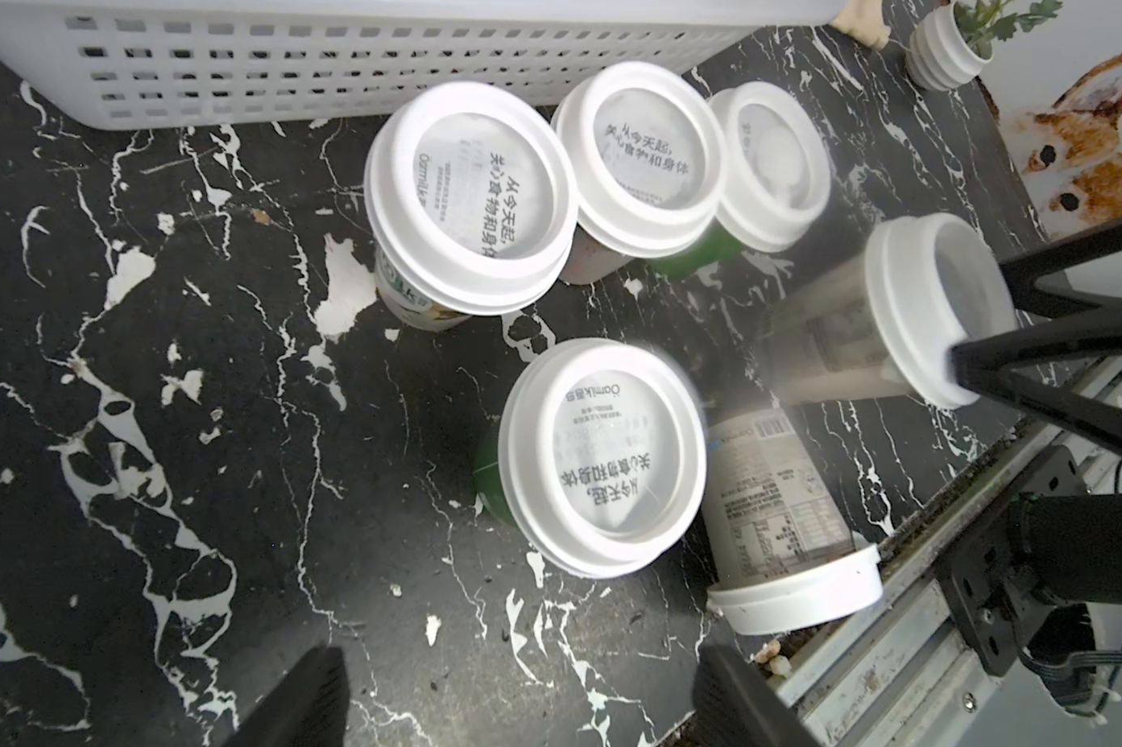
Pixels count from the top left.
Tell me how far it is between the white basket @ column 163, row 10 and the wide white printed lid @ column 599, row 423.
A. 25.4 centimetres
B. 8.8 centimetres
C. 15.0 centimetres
C.

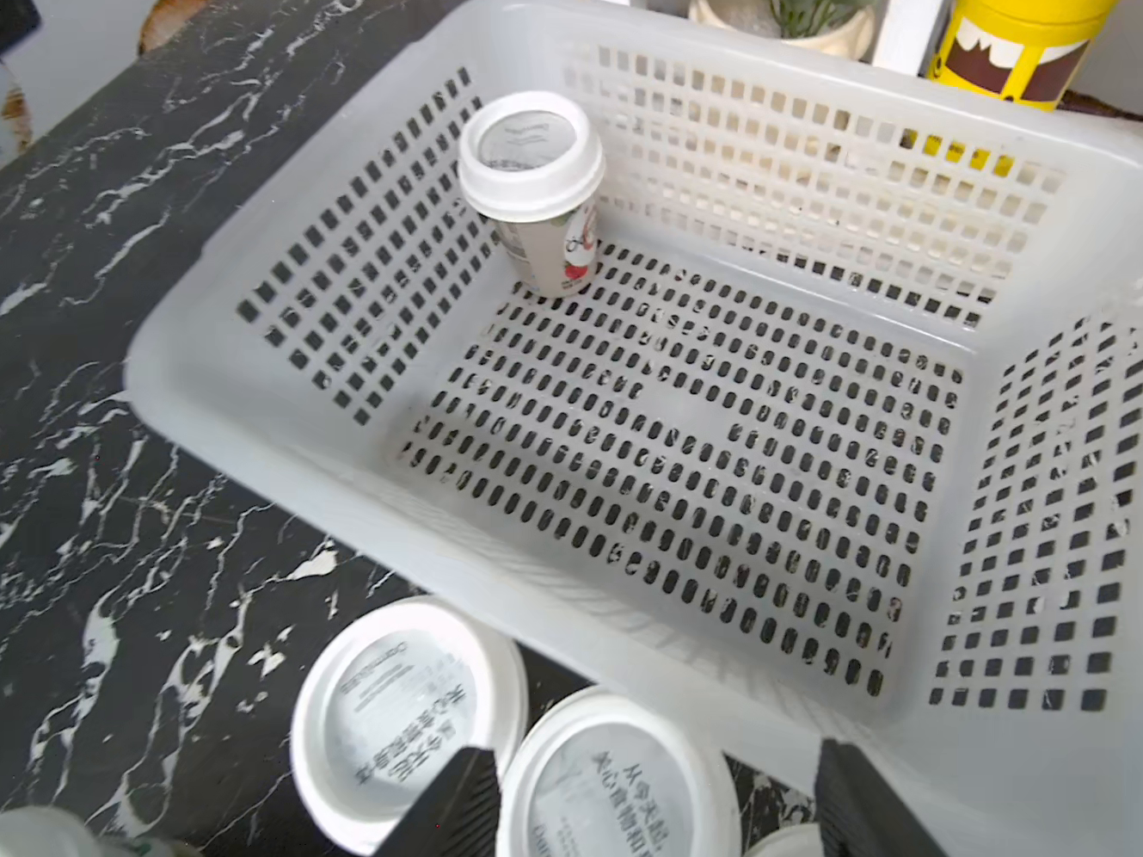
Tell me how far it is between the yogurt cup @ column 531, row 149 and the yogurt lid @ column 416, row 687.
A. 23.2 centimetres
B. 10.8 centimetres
A.

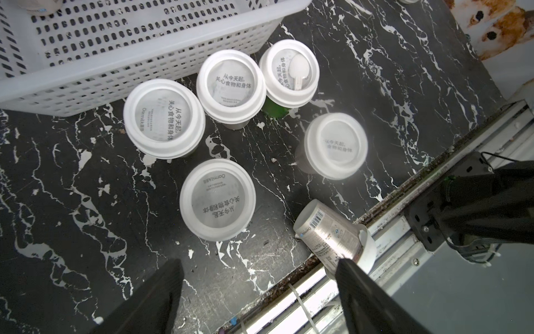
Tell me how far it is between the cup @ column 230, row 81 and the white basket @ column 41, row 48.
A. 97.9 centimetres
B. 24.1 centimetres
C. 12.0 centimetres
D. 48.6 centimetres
B.

